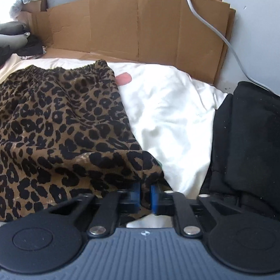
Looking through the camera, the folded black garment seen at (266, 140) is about 18.0cm away.
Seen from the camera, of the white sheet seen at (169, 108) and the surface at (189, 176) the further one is the white sheet seen at (169, 108).
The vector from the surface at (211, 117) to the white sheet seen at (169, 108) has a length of 7.4cm.
